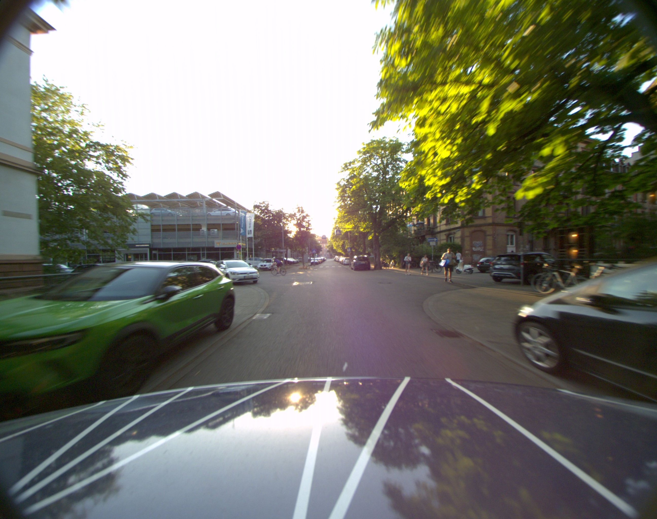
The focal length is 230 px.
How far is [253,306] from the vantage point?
8.21 m

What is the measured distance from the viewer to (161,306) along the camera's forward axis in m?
3.22

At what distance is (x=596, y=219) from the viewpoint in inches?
387

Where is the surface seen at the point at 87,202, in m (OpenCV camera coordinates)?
(-16.86, -4.17, 16.06)

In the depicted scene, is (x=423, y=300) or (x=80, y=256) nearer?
(x=423, y=300)

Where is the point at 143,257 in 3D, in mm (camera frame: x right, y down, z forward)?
(-25690, -683, 31893)

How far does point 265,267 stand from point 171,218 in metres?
16.9

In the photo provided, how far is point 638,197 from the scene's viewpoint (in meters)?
11.4

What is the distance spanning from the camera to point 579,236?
7.40 meters

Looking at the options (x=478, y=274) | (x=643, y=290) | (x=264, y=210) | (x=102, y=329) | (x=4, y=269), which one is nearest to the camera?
(x=643, y=290)

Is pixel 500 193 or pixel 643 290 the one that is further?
pixel 500 193

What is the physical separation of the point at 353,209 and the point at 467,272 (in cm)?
1112

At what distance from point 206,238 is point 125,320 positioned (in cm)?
3330

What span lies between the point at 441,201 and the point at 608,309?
632cm

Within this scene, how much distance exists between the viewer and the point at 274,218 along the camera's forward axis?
30903 millimetres

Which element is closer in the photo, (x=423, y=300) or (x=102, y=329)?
(x=102, y=329)

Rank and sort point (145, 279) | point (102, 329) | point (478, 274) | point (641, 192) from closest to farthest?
point (102, 329) → point (145, 279) → point (641, 192) → point (478, 274)

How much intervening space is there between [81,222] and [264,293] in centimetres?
1543

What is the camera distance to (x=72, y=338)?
88.4 inches

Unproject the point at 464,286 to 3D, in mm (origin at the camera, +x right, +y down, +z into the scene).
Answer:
(6794, 1229, 11608)

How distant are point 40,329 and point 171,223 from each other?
36.1 meters

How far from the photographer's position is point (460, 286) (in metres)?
11.7

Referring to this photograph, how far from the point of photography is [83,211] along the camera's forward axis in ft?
48.6
